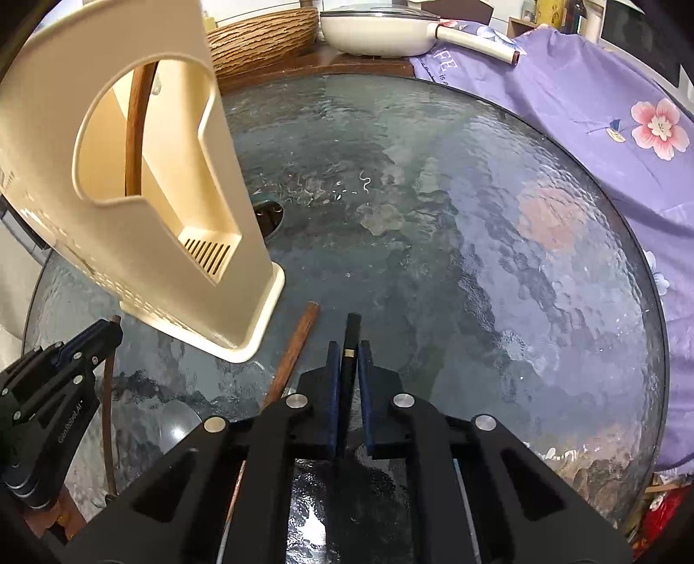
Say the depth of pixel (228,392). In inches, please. 5
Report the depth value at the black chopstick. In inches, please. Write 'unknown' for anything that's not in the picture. 5
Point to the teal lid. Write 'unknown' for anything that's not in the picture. unknown
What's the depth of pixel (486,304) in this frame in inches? 5
